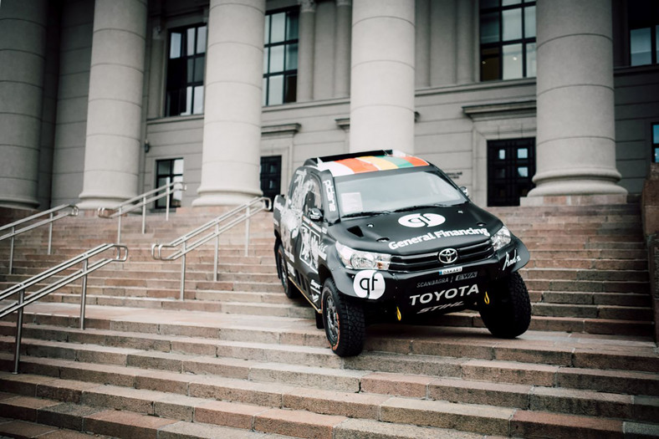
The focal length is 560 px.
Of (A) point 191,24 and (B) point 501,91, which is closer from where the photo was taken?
(B) point 501,91

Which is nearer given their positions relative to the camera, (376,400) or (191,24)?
(376,400)

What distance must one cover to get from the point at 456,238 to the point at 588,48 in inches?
364

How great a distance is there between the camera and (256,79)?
16734 mm

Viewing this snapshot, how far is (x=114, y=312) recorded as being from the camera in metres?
9.10

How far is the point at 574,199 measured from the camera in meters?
12.4

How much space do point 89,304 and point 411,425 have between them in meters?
7.59

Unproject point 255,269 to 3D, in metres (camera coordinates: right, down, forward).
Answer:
(-1.43, 0.97, 10.84)

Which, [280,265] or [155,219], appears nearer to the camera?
[280,265]

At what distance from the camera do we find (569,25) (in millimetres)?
12734

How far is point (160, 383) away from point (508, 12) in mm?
18200

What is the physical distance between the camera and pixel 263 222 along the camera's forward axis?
14250 millimetres

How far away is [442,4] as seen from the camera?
66.5 ft

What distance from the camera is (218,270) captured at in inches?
438

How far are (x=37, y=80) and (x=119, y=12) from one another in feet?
18.6

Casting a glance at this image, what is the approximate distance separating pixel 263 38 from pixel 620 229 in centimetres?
1154

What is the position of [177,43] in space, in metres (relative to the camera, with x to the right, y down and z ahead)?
(-6.78, -7.89, 25.14)

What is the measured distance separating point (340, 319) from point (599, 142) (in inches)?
373

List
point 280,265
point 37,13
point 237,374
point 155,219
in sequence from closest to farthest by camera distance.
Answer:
point 237,374 → point 280,265 → point 155,219 → point 37,13

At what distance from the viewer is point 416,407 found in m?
4.93

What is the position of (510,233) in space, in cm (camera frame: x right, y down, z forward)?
(198, 16, 616)

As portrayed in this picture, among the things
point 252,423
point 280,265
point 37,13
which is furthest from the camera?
point 37,13

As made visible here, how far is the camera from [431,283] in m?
5.52
